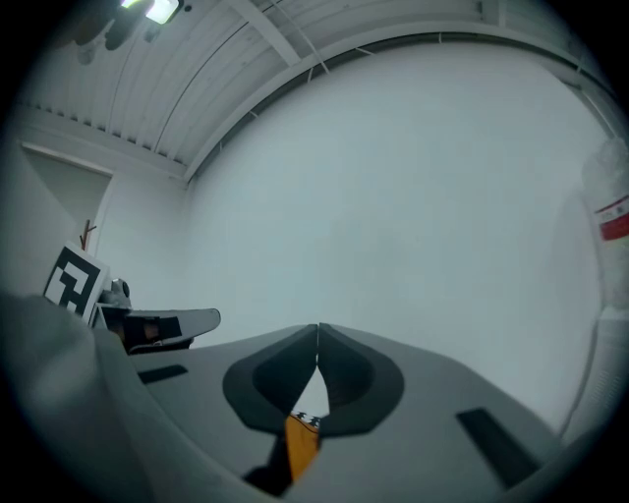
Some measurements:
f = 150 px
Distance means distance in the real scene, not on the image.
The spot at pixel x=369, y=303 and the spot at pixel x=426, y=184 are 38.5 cm apart.
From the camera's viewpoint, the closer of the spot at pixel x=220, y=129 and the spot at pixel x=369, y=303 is the spot at pixel x=369, y=303.
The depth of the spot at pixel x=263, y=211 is 65.3 cm.
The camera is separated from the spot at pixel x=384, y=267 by 38.9 cm.
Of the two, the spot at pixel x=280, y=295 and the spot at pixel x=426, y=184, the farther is the spot at pixel x=280, y=295.
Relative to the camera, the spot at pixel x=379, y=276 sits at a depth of 39.2 cm.
